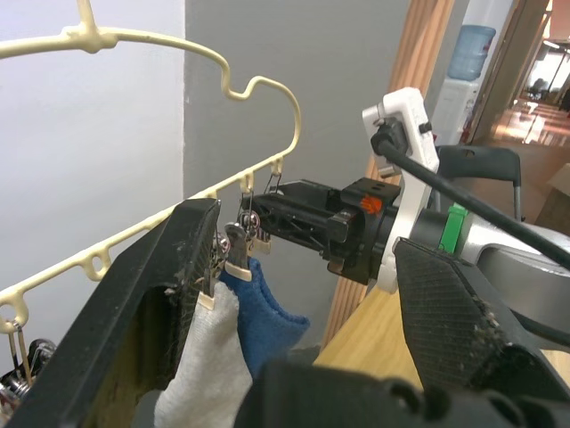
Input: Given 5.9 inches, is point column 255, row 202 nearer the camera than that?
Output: No
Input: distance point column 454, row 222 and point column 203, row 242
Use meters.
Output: Roughly 0.155 meters
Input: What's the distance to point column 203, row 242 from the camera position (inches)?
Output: Roughly 3.0 inches
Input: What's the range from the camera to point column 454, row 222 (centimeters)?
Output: Roughly 18.6 centimeters
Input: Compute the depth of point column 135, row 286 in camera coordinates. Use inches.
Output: Roughly 2.5 inches
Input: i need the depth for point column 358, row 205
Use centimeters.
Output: Roughly 20.6 centimeters
